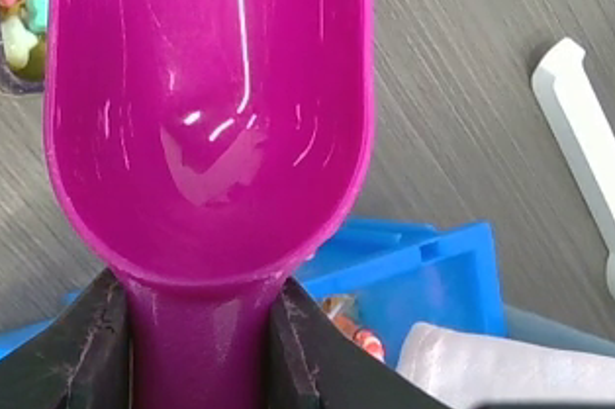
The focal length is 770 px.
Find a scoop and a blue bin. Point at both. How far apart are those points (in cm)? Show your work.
Scoop: pixel (210, 102), depth ≈ 14.1 cm
Blue bin: pixel (398, 253), depth ≈ 33.4 cm
Gap in the image plane ≈ 9.0 cm
Depth gap = 33.4 - 14.1 = 19.3 cm
Straight-line distance = √(gap in the image plane² + depth gap²) = √(9.0² + 19.3²) = 21.3 cm
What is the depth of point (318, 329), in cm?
11.0
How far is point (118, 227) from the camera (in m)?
0.126
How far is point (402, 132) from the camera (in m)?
0.468
